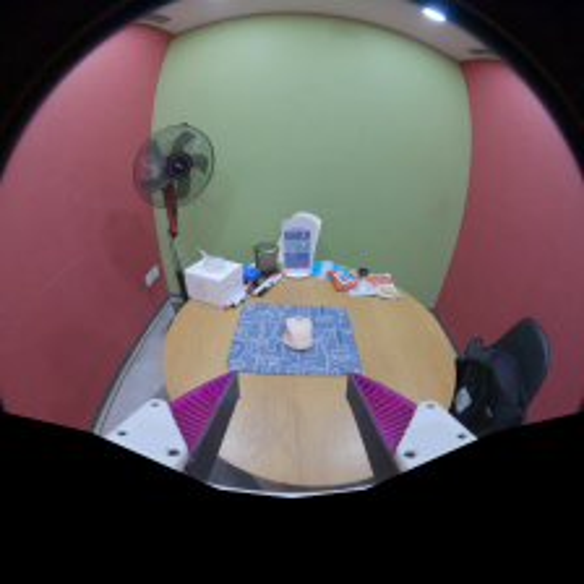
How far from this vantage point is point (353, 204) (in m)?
1.43

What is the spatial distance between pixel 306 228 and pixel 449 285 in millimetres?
1579

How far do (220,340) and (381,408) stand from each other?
487mm

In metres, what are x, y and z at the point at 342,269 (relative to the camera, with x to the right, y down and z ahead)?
(0.195, -0.083, 0.865)

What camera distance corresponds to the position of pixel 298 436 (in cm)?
33.7

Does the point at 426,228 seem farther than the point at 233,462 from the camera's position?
Yes

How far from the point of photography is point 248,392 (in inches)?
16.33

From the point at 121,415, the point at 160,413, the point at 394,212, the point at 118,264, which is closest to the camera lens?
the point at 160,413

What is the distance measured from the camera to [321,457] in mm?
301

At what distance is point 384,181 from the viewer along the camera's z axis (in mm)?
1324

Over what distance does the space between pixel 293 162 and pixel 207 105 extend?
753 millimetres

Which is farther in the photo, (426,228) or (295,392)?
(426,228)

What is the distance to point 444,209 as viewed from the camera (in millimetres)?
1381

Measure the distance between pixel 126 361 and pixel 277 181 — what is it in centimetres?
158.5

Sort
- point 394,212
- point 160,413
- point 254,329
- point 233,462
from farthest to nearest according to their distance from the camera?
point 394,212, point 254,329, point 233,462, point 160,413

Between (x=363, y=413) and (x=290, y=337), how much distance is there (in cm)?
41.5

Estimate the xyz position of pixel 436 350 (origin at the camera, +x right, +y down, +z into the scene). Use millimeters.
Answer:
(395, 163, 519)

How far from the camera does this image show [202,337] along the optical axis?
53.4cm

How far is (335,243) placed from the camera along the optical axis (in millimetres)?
1582

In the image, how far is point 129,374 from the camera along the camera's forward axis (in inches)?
45.30

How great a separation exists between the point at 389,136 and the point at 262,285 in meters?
1.32

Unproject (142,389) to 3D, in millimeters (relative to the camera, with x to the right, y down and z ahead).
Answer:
(-923, 605, 1073)
